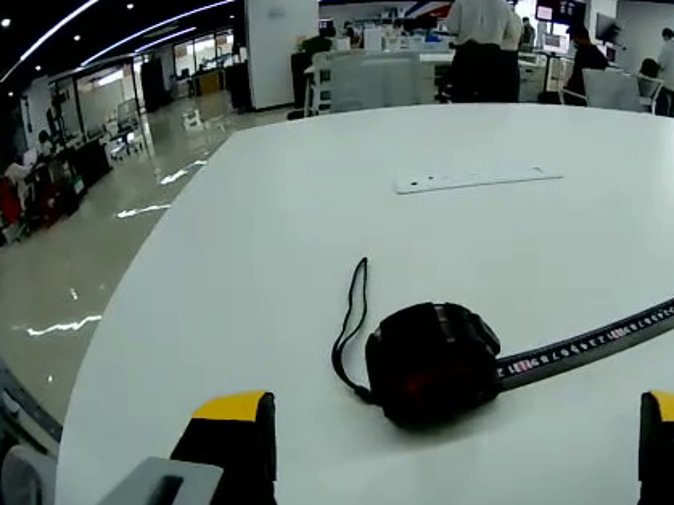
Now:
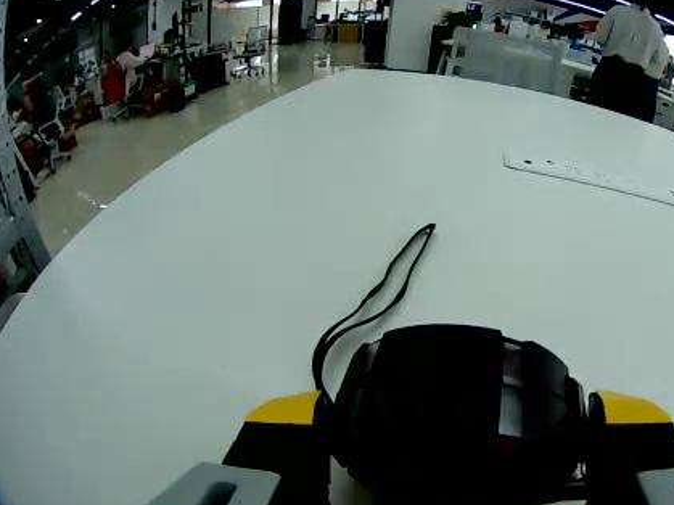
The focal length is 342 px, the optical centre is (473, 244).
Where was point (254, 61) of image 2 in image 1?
[130, 138]
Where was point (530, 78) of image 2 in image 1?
[393, 83]
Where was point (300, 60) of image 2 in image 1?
[169, 123]
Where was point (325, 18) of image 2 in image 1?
[186, 73]
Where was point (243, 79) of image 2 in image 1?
[125, 160]
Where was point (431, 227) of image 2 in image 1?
[365, 260]
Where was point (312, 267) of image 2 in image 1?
[299, 314]
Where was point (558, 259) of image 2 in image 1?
[458, 253]
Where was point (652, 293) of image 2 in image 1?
[531, 255]
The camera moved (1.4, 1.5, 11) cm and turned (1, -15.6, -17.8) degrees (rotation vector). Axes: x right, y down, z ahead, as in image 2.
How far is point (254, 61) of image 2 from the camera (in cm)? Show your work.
In image 1: (130, 138)
Lens distortion: too large to triangulate
Depth ≈ 398.3 cm
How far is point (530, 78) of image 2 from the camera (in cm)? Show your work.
In image 1: (393, 83)
Lens distortion: too large to triangulate
Depth ≈ 144.2 cm
